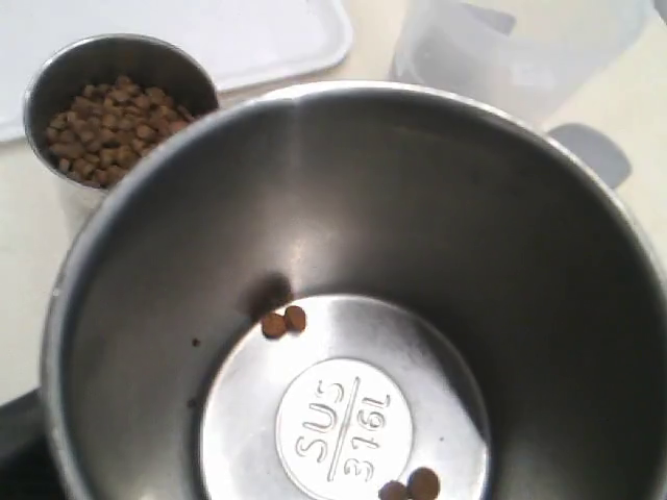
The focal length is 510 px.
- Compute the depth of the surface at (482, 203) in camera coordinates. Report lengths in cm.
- 10.0cm or so.
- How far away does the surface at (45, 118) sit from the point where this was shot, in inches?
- Maybe 9.4in.
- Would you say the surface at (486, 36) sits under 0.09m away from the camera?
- nope
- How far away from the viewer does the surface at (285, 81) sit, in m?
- Approximately 0.351m.
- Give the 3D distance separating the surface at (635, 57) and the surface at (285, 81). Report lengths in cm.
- approx 29.4cm
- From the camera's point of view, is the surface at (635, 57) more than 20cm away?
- yep
